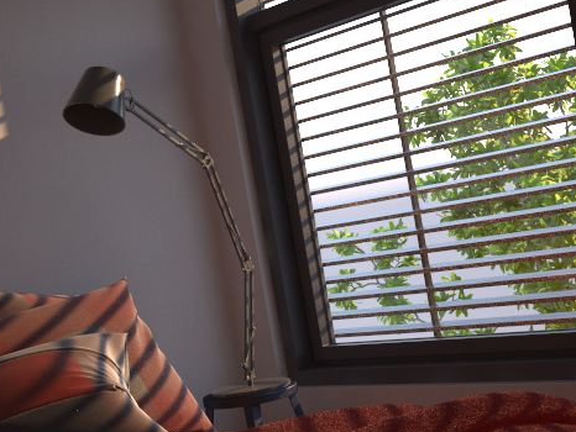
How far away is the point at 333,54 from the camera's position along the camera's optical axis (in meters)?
4.06

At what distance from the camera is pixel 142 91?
417 cm

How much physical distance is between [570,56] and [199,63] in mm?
1544

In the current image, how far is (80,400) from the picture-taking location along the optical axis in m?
2.57

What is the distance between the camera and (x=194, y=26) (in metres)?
4.32

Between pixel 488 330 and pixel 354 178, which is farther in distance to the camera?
pixel 354 178

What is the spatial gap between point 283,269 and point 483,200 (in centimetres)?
91

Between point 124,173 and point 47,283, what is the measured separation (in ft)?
1.75

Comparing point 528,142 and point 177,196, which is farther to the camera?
point 177,196

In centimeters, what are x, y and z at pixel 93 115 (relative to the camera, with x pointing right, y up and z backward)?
(-61, 32, -345)

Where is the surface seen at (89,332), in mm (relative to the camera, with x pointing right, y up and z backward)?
(-564, -332, -3100)

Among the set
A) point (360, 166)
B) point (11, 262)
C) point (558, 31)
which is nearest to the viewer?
point (558, 31)

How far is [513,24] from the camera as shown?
3.51 meters

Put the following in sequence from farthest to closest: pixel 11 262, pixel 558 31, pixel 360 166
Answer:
pixel 360 166, pixel 11 262, pixel 558 31

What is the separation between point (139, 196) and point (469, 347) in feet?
4.38

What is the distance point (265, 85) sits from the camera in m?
4.27

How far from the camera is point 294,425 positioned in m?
2.24

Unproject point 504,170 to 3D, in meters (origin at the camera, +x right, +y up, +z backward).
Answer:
(0.71, 0.15, -3.59)

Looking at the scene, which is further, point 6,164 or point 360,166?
point 360,166

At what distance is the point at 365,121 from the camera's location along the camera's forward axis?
3987mm

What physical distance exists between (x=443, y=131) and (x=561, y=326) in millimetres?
770

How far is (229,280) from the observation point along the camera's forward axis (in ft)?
14.3

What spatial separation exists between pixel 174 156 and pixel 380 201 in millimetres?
834
